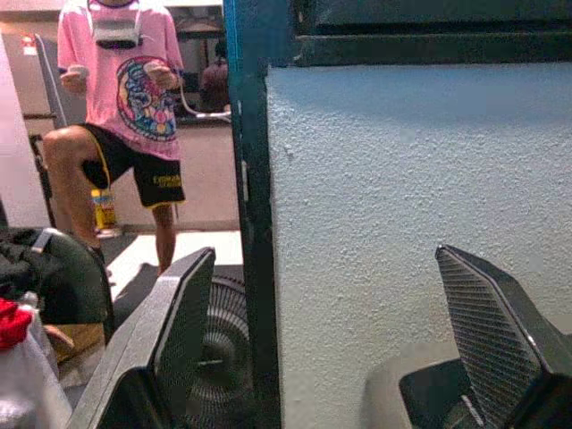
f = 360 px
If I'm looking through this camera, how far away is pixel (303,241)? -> 13.9 inches
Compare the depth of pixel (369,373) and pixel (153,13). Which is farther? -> pixel (153,13)
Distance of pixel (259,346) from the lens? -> 15.6 inches
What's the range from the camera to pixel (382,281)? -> 14.6 inches
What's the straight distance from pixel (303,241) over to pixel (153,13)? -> 47.5 inches
